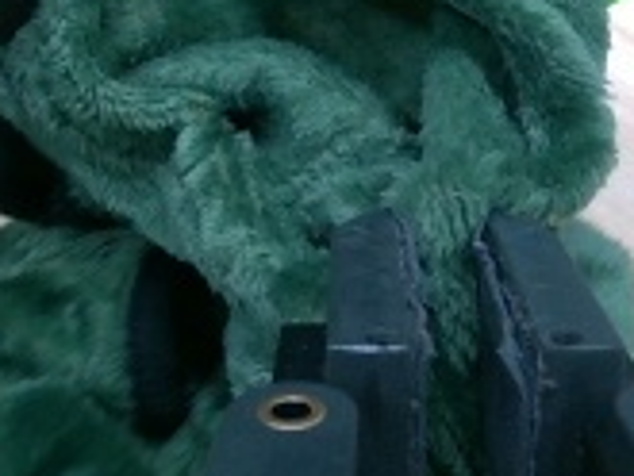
Which has the lower depth value, the spot at pixel (536, 155) or the spot at pixel (44, 59)? -> The spot at pixel (536, 155)
How much distance separates the camera from the spot at pixel (393, 454)? [cm] Round it. Say it as you would aloud. -> Eight centimetres
What's the distance from my viewpoint to the spot at pixel (605, 378)? [cm] Round it. Say it as you would aloud. -> Seven centimetres
Give an estimate of the distance between the spot at pixel (151, 232) and the spot at pixel (97, 332). [cm] Round it. Say it as you would aloud. -> Three centimetres
distance from camera to the spot at pixel (151, 232)? [cm] Round it. Say it as you would aloud. -> Thirteen centimetres
